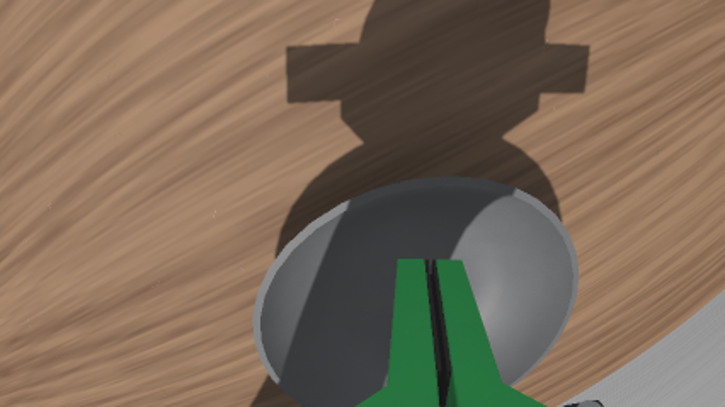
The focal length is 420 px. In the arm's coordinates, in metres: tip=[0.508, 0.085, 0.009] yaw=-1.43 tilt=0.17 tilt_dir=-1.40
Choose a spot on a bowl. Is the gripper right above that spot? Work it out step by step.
Bowl: at (353, 281)
Where the gripper would land: (389, 197)
Offset right in the picture ~ -0.013 m
Offset up in the picture ~ -0.050 m
Picture right, in the arm's axes = (cos(yaw), sin(yaw)) = (cos(-1.43), sin(-1.43)) = (0.140, -0.990)
Picture up, in the arm's axes = (-sin(yaw), cos(yaw)) = (0.990, 0.140)
Move = offset right * picture right + offset up * picture up = -0.013 * (0.140, -0.990) + (-0.050) * (0.990, 0.140) = (-0.051, 0.006) m
Target = tip + move = (0.508, 0.085) + (-0.051, 0.006) = (0.457, 0.091) m
Length of the move = sqrt((-0.051)**2 + 0.006**2) = 0.051 m
Lined up (within 0.02 m)? 0.051 >= 0.02, so no
